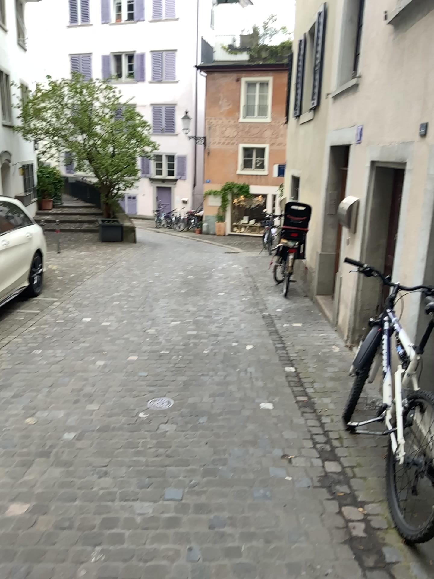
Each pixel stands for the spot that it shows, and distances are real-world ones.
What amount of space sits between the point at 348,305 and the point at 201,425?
2288 mm

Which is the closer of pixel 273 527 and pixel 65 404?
pixel 273 527

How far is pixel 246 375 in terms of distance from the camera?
399 cm

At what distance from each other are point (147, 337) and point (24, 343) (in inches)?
46.6

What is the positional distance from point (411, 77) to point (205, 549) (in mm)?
3352

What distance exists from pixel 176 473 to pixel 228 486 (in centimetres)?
31

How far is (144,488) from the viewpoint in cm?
247

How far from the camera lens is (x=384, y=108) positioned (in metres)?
3.67

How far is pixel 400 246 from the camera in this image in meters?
4.04

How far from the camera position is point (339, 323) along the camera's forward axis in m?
4.96

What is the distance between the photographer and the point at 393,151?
3613mm

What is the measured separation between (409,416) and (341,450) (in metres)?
0.55

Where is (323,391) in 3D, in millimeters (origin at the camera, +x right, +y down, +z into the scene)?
(823, 830, 3691)

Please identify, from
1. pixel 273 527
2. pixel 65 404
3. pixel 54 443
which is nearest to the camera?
pixel 273 527

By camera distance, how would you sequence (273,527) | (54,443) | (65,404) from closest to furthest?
(273,527), (54,443), (65,404)

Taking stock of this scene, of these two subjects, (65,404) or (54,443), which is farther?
(65,404)

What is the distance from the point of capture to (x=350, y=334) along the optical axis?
475 centimetres

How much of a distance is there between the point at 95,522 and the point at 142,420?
101 centimetres

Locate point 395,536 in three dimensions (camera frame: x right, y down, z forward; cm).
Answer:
(80, 113, 215)

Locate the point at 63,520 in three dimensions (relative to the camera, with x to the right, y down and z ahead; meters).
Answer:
(-0.71, 1.10, 2.23)

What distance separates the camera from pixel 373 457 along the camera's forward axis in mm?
2775

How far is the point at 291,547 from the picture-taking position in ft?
6.79
